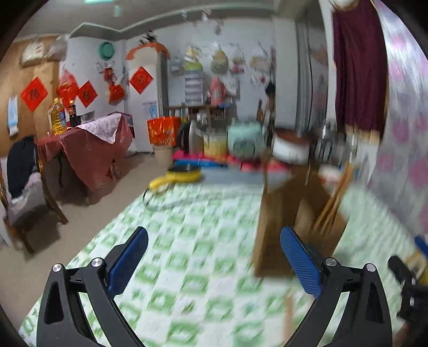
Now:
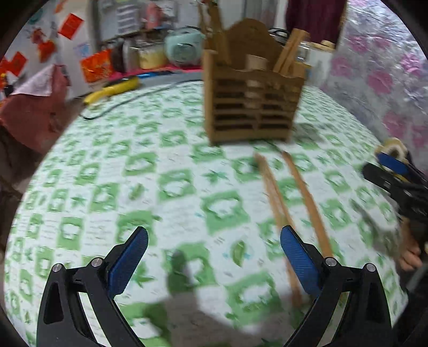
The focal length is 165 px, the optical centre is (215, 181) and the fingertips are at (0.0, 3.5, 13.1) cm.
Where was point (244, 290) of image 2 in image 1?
out of view
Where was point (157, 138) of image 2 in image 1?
[211, 261]
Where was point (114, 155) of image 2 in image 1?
[173, 268]
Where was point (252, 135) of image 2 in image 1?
[288, 275]
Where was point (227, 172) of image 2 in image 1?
[259, 306]
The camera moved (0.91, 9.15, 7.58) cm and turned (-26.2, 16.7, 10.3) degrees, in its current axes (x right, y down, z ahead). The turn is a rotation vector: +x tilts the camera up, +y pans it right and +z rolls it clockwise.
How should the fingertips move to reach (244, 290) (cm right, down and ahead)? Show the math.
Match in image 1: out of view, so can't triangulate
Estimated depth ≈ 11.6 cm
Right of the camera ≈ 2.5 cm
Down from the camera ≈ 9.2 cm
Offset = (right, down, depth) − fingertips = (2.5, 9.2, 11.6) − (0.0, 3.5, 13.1) = (2.5, 5.7, -1.5) cm
Would the fingertips close on that exact spot? no
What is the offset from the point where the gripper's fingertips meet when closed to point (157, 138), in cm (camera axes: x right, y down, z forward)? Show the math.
Match in image 1: (211, 261)
Lens distortion: too large to triangulate
Estimated depth ≈ 24.9 cm
Right of the camera ≈ -9.3 cm
Down from the camera ≈ -7.1 cm
Offset = (right, down, depth) − fingertips = (-9.3, -7.1, 24.9) − (0.0, 3.5, 13.1) = (-9.3, -10.6, 11.8) cm
Would the fingertips close on that exact spot? no
